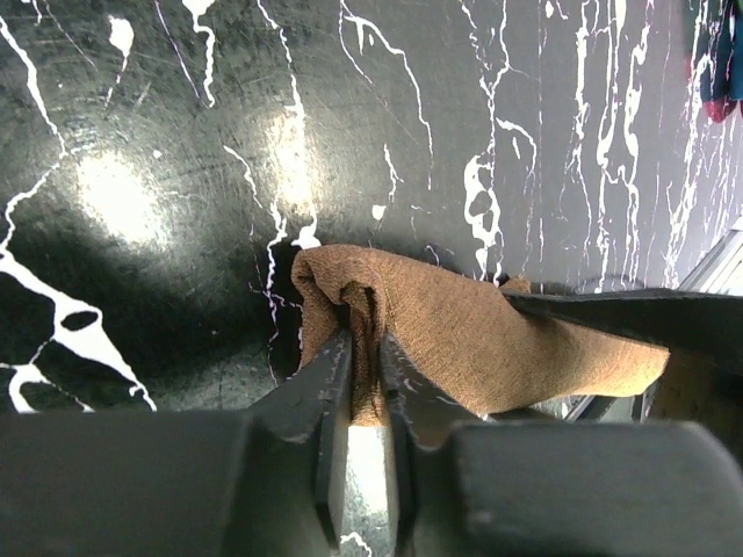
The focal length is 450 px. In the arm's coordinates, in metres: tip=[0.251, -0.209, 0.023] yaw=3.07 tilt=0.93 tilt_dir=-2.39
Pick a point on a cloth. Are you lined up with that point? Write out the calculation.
Cloth: at (502, 360)
Going straight down, the gripper lands at: (367, 341)
Gap right in the picture ≈ 0.054 m
Gap up in the picture ≈ -0.016 m
Picture right, in the arm's axes = (cos(yaw), sin(yaw)) = (cos(3.07), sin(3.07)) = (-0.997, 0.072)
Picture up, in the arm's axes = (-sin(yaw), cos(yaw)) = (-0.072, -0.997)
Move = gap right × picture right + gap up × picture up = 0.054 × (-0.997, 0.072) + (-0.016) × (-0.072, -0.997) = (-0.053, 0.020) m
Goal = tip + move = (0.251, -0.209) + (-0.053, 0.020) = (0.198, -0.189) m
Distance to move = √((-0.053)² + 0.020²) = 0.057 m
Lined up (within 0.02 m)? 0.057 ≥ 0.02, so no
